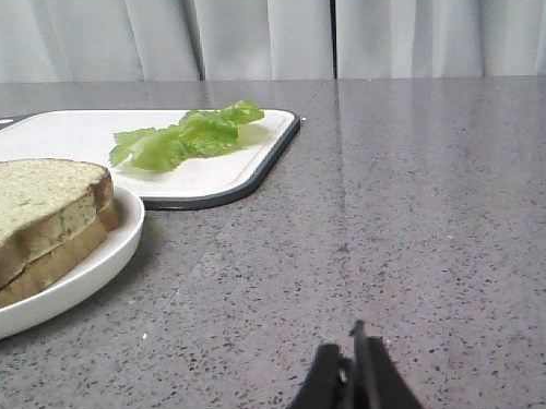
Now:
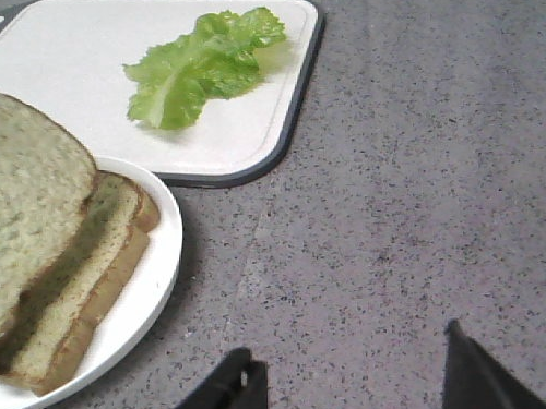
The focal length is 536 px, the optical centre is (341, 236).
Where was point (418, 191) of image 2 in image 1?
[379, 210]
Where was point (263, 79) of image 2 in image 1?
[241, 147]
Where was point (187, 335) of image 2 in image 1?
[131, 302]
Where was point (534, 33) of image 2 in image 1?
[481, 129]
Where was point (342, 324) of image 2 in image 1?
[297, 292]
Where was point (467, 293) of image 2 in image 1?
[426, 270]
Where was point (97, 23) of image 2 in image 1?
[98, 123]
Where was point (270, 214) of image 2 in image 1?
[234, 225]
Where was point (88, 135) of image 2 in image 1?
hidden
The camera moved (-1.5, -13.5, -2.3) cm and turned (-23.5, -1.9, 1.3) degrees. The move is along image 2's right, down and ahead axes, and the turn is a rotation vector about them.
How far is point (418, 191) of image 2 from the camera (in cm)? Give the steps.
Match in image 1: (379, 210)
Lens distortion: small
Without the rotation = (379, 210) rotated by (23.5, 1.9, -1.3) degrees = (399, -30)
Shift in y = -30 − 191 = -221 px
Pixels from centre = -30 − 236 = -266 px
Depth = (focal length × move down − pixels from centre × move ahead) ÷ shift = (536 × (-13.5) − (-266) × (-2.3)) ÷ (-221) = (-7236 − 611.8) ÷ (-221) = -7847.8 ÷ (-221) = 35.5 cm
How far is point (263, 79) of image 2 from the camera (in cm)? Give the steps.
Match in image 1: (241, 147)
Lens distortion: small
Without the rotation = (241, 147) rotated by (23.5, 1.9, -1.3) degrees = (239, -107)
Shift in y = -107 − 79 = -186 px
Pixels from centre = -107 − 236 = -343 px
Depth = (focal length × move down − pixels from centre × move ahead) ÷ shift = (536 × (-13.5) − (-343) × (-2.3)) ÷ (-186) = (-7236 − 788.9) ÷ (-186) = -8024.9 ÷ (-186) = 43.1 cm
